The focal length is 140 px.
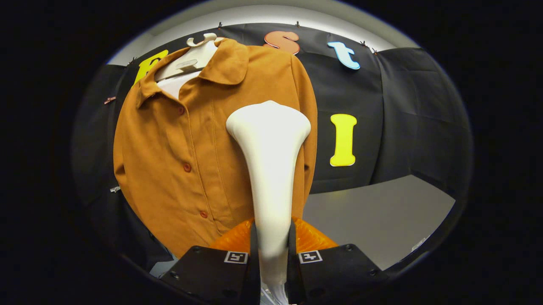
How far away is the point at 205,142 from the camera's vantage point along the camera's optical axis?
7.06 inches

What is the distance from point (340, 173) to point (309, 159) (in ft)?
2.07

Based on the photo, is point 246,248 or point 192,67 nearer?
point 246,248

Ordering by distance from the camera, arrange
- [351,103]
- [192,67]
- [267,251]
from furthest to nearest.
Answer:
[351,103] > [192,67] > [267,251]

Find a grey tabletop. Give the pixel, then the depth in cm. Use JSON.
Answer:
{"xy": [373, 220], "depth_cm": 20.7}

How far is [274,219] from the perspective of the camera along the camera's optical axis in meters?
0.11

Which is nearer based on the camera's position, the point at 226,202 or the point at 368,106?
the point at 226,202

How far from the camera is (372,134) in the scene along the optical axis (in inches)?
27.12

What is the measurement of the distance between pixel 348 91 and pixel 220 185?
2.551 ft

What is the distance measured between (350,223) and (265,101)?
0.958 feet

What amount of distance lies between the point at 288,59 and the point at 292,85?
7.0cm

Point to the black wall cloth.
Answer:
[407, 118]

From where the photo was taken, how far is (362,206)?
0.26m

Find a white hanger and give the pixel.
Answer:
(191, 59)

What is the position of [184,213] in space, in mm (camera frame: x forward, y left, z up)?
(196, 166, -117)

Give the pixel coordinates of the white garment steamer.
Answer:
(269, 169)

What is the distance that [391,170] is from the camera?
0.67 m

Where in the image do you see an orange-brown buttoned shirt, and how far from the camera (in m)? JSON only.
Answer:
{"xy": [187, 148], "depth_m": 0.176}

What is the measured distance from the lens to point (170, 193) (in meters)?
0.19

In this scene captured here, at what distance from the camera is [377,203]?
0.26 metres

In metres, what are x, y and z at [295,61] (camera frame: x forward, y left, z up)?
(0.182, -0.035, 0.194)

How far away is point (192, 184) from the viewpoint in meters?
0.19
